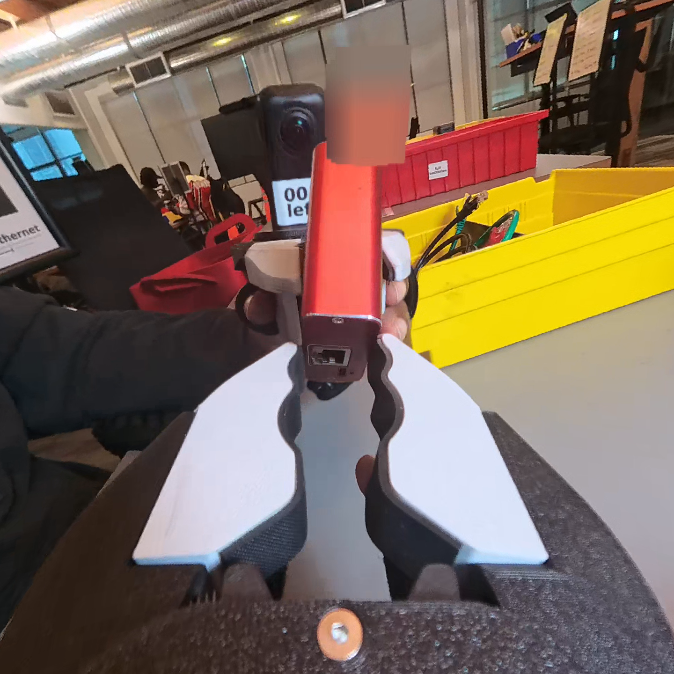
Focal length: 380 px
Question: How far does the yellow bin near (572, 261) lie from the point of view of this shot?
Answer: Maybe 32.2 centimeters.

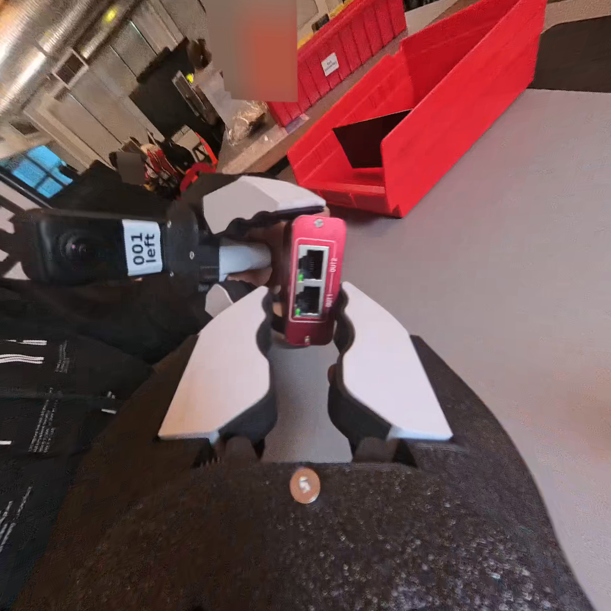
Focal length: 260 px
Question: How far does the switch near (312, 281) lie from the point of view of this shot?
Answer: Maybe 11.9 centimeters.

